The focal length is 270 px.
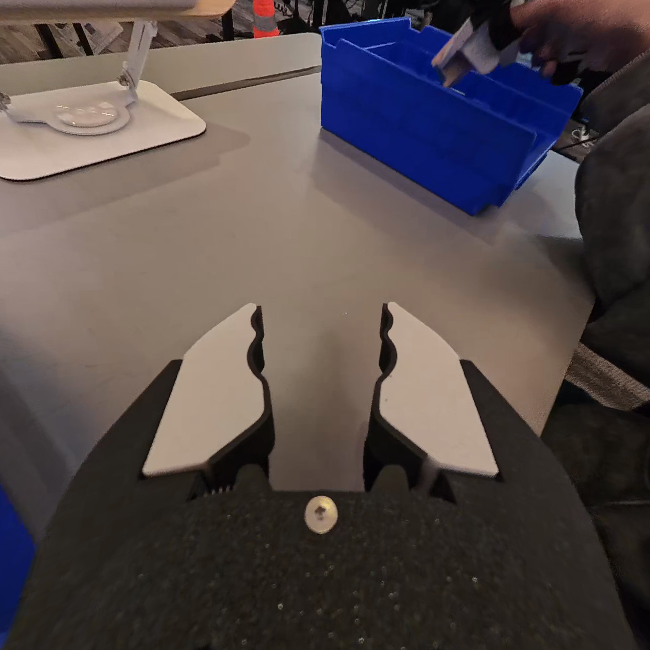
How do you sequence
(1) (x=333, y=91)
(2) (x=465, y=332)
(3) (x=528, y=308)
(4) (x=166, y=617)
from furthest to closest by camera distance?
(1) (x=333, y=91)
(3) (x=528, y=308)
(2) (x=465, y=332)
(4) (x=166, y=617)

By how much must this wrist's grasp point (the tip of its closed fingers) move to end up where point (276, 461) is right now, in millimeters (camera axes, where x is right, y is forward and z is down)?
(-30, 31, 97)

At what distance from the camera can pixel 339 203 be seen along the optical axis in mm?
323

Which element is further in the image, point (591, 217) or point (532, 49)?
point (532, 49)

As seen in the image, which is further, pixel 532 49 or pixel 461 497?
pixel 532 49

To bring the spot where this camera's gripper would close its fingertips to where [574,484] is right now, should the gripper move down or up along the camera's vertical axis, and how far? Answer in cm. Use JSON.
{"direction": "down", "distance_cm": 15.9}

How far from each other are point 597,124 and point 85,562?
0.456 metres

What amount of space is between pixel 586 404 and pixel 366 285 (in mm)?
299

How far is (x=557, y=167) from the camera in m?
0.462

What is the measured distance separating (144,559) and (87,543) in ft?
0.047

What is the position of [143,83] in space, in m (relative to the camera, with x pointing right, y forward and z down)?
(-0.261, 0.392, -0.348)

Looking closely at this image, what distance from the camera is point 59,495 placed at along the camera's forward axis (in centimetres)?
15.0

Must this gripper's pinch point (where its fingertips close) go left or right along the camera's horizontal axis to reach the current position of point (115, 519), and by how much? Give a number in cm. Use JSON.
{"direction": "left", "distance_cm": 3.9}

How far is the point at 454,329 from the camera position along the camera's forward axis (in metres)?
0.251

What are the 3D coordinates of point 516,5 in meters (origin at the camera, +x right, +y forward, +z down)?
(0.196, 0.280, -0.328)

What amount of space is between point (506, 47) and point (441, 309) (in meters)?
0.353

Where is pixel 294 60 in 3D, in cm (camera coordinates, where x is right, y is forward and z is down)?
(-6.0, 53.6, -51.9)

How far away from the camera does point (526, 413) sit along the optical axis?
0.218m

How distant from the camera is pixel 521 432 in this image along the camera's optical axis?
6.8 cm

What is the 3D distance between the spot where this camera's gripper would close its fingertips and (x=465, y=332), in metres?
0.170

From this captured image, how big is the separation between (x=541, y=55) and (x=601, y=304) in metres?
0.285

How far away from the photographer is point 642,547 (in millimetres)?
194

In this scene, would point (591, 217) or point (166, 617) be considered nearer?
point (166, 617)

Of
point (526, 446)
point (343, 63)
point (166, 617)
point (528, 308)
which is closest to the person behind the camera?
point (166, 617)

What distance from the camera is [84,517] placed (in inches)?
2.05

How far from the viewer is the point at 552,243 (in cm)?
34.4

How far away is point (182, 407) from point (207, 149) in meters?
0.375
